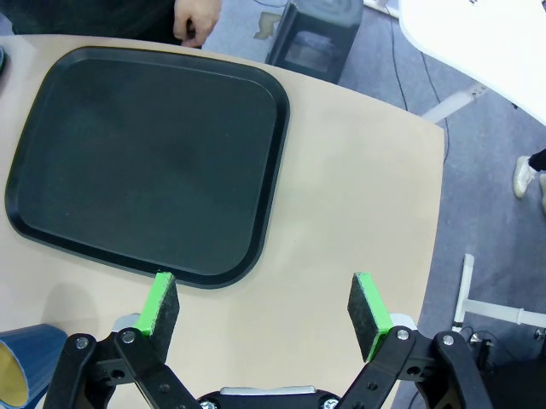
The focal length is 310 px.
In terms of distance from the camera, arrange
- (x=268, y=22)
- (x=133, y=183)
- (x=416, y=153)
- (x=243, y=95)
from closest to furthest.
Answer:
(x=133, y=183)
(x=243, y=95)
(x=416, y=153)
(x=268, y=22)

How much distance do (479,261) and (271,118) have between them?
4.857 ft

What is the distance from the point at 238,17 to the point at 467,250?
1.613 metres

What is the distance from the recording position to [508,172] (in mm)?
1417

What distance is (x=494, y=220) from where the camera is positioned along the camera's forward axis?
1.367m

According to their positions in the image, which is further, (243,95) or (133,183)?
(243,95)

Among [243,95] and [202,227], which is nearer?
[202,227]

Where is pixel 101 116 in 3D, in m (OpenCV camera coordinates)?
(-0.217, -0.119, 0.332)

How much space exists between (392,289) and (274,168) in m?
0.213

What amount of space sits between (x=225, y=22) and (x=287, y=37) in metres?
0.459

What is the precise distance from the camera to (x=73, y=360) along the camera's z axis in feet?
0.235

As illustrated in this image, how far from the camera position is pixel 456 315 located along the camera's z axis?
4.113 feet

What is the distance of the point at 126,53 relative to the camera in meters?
0.339

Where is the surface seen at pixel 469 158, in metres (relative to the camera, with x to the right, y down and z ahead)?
(1.030, -0.280, 1.377)

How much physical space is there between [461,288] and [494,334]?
1.481 ft

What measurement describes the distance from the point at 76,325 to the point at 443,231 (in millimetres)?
1450

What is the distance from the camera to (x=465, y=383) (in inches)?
2.60

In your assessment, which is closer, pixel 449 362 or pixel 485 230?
pixel 449 362

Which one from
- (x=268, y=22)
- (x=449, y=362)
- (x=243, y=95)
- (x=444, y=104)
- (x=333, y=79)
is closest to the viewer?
(x=449, y=362)

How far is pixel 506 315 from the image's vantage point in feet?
3.225

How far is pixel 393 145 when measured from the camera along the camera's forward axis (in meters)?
0.388

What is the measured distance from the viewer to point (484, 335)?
1.297 metres

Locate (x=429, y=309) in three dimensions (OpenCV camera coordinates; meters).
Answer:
(0.726, 0.461, 1.261)
